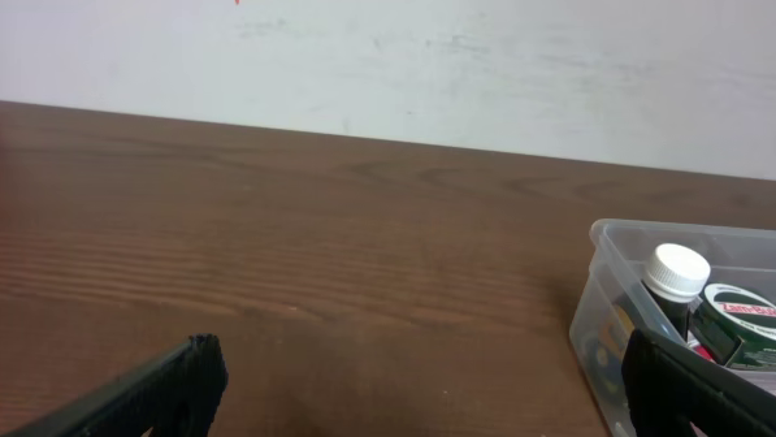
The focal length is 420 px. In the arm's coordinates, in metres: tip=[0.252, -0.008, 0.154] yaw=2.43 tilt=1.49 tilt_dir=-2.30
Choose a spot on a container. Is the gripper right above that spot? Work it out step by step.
Container: at (770, 262)
Where the gripper would land: below the image
Error right in the image: about 0.288 m
Error up in the image: about 0.186 m
Image right, in the arm's axes = (cos(yaw), sin(yaw)) = (cos(2.43), sin(2.43)) = (-0.757, 0.653)
Image up, in the arm's axes = (-sin(yaw), cos(yaw)) = (-0.653, -0.757)
Move = error right * image right + error up * image up = 0.288 * (-0.757, 0.653) + 0.186 * (-0.653, -0.757) = (-0.339, 0.047) m
Target = tip + move = (0.252, -0.008) + (-0.339, 0.047) = (-0.087, 0.039) m
Length of the move = sqrt((-0.339)^2 + 0.047^2) = 0.342 m
Lined up (within 0.02 m)? 0.342 >= 0.02, so no
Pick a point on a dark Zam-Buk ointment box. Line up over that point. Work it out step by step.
Dark Zam-Buk ointment box: at (750, 334)
Where the gripper would land: below the image
Error right in the image: about 0.224 m
Error up in the image: about 0.115 m
Image right, in the arm's axes = (cos(yaw), sin(yaw)) = (cos(2.43), sin(2.43)) = (-0.757, 0.653)
Image up, in the arm's axes = (-sin(yaw), cos(yaw)) = (-0.653, -0.757)
Move = error right * image right + error up * image up = 0.224 * (-0.757, 0.653) + 0.115 * (-0.653, -0.757) = (-0.245, 0.059) m
Target = tip + move = (0.252, -0.008) + (-0.245, 0.059) = (0.007, 0.051) m
Length of the move = sqrt((-0.245)^2 + 0.059^2) = 0.252 m
Lined up before the move (within 0.02 m)? 0.252 >= 0.02, so no
